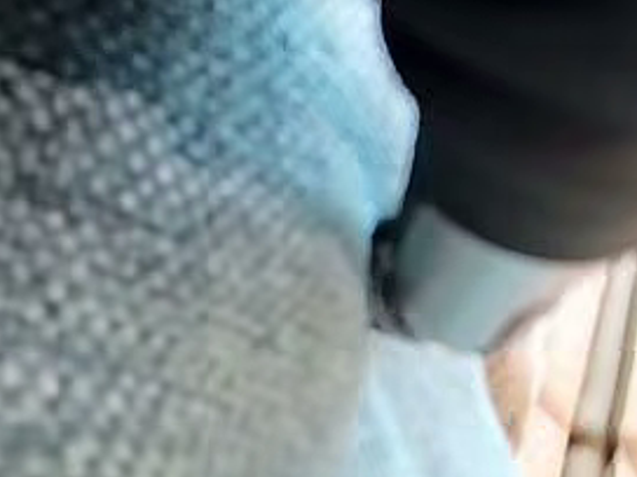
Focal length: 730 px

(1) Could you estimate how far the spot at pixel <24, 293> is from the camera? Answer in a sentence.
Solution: That's 0.067 m.
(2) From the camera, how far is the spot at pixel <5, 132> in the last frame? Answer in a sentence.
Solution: The camera is 0.069 m from the spot at pixel <5, 132> in the last frame.
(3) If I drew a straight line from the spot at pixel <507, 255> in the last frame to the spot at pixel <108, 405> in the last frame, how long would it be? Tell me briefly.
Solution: About 0.046 m.
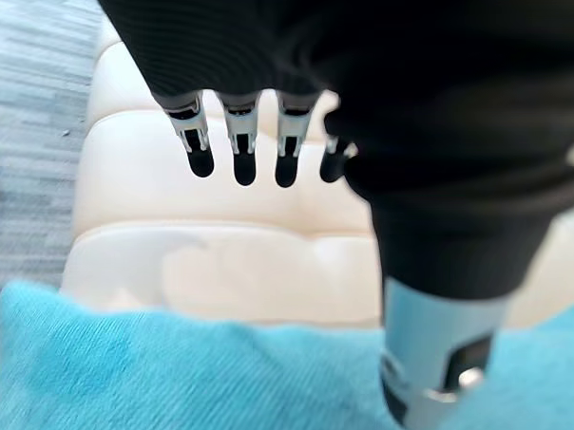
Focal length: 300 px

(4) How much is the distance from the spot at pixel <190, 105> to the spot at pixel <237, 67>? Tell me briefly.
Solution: ~0.060 m
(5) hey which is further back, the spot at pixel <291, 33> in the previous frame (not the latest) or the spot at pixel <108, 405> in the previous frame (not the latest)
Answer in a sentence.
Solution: It's the spot at pixel <291, 33> in the previous frame (not the latest).
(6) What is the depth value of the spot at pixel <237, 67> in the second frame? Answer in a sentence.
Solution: It's 0.079 m away.
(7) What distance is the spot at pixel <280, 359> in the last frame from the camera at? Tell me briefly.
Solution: Depth: 0.115 m.
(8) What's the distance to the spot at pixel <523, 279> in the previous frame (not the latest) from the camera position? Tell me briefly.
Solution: 0.089 m or so.
